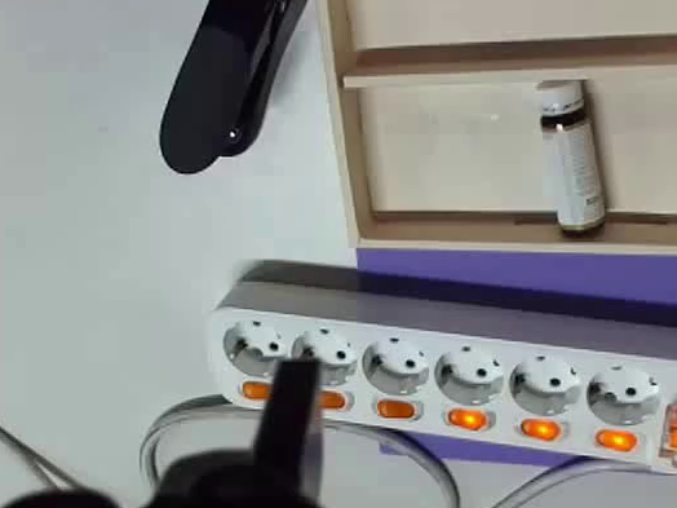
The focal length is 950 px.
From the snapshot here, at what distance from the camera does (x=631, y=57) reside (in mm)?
449

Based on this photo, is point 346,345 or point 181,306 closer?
point 346,345

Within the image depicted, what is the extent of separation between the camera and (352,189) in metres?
0.510

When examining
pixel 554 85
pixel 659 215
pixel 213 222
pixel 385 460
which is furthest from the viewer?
pixel 385 460

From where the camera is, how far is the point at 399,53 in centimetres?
48.9

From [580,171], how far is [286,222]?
6.98 inches

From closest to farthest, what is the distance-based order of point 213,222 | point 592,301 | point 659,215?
1. point 659,215
2. point 592,301
3. point 213,222

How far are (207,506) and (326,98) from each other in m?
0.422

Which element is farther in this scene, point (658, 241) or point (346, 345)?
point (346, 345)

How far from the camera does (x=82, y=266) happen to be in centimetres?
61.4

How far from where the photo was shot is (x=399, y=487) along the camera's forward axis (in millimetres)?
626

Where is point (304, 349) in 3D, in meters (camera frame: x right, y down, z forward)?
(-0.020, 0.057, 0.558)

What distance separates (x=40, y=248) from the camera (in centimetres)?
61.7

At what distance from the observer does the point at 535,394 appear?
1.749 ft

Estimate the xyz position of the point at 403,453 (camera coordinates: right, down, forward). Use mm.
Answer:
(42, 129, 608)

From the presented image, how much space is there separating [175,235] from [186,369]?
3.85 inches

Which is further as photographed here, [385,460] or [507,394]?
[385,460]

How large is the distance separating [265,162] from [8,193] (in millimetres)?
174

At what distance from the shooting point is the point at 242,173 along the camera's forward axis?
0.552m

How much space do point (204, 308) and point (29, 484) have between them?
23.4cm

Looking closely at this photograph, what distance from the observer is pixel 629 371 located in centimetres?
51.0

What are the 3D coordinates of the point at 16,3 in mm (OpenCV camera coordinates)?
(-177, -138, 543)

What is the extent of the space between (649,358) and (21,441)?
1.494 ft
